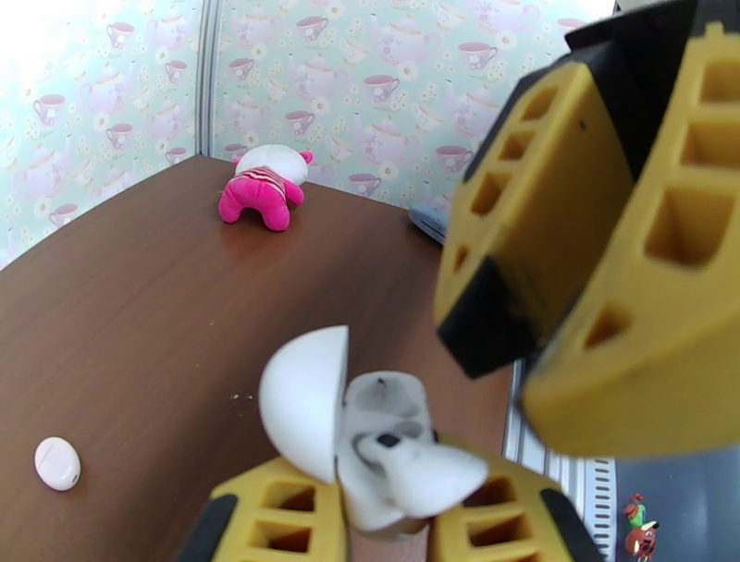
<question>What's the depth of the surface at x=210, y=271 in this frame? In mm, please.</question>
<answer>460 mm</answer>
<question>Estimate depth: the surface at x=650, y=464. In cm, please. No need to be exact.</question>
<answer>29 cm</answer>
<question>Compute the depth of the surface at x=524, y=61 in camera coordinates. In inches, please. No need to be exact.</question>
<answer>23 in</answer>
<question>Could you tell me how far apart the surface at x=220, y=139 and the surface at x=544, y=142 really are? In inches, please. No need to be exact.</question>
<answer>36 in</answer>
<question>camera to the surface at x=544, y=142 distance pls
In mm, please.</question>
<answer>64 mm</answer>
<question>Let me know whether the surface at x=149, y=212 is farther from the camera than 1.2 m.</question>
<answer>nope</answer>
